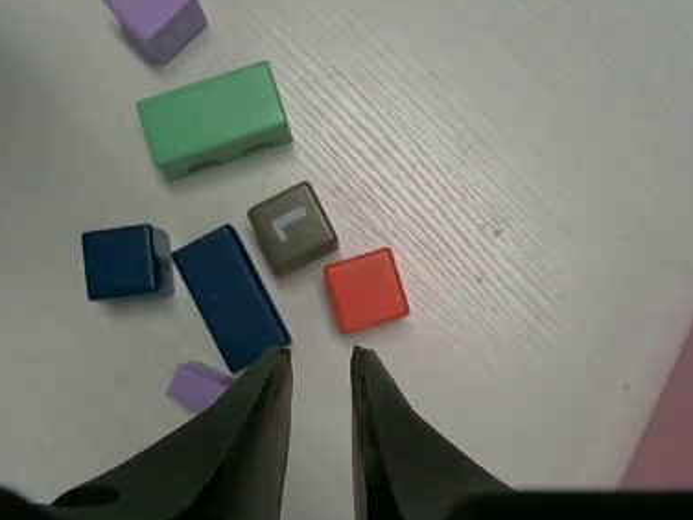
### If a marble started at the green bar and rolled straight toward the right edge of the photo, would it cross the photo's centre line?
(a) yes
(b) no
(a) yes

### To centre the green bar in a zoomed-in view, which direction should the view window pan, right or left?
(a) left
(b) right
(a) left

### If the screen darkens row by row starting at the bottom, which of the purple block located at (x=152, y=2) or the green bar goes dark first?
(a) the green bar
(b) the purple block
(a) the green bar

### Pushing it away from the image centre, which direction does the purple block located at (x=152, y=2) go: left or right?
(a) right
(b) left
(b) left

